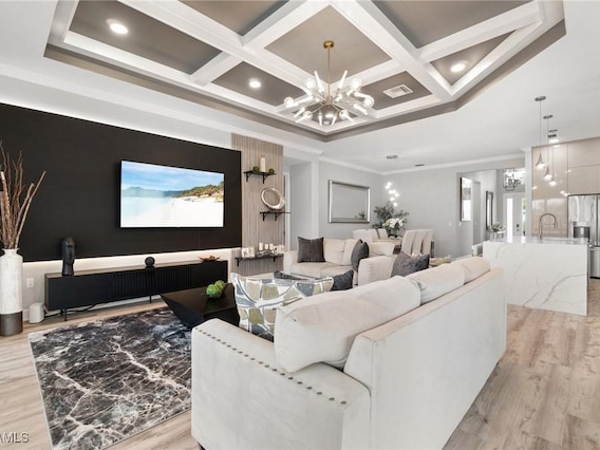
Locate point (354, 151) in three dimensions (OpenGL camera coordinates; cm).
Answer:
(121, 163, -698)

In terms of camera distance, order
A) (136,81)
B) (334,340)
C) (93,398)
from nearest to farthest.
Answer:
(334,340), (93,398), (136,81)

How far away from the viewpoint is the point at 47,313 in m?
3.60

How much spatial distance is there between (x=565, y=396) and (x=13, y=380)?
381 centimetres

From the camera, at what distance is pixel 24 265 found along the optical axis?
11.4 ft

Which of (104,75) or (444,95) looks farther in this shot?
(444,95)

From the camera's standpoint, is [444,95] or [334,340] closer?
[334,340]

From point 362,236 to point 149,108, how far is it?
5.29 m

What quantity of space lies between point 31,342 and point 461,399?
356 cm

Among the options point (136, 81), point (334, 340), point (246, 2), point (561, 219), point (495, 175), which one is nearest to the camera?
point (334, 340)

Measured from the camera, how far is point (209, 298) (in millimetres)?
3128

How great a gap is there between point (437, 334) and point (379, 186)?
8525mm

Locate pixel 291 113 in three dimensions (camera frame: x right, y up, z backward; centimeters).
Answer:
(-15, 180, -506)

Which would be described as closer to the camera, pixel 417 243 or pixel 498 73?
pixel 498 73

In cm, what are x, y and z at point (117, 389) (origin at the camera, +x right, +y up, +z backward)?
(-124, -112, -210)

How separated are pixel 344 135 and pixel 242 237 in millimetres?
2707

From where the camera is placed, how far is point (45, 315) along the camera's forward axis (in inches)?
141

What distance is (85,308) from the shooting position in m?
3.86

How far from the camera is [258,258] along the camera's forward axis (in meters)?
5.60

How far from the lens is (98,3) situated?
2.61m

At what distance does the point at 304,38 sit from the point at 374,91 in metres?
1.61

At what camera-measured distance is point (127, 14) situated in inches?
108

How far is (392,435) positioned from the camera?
44.0 inches
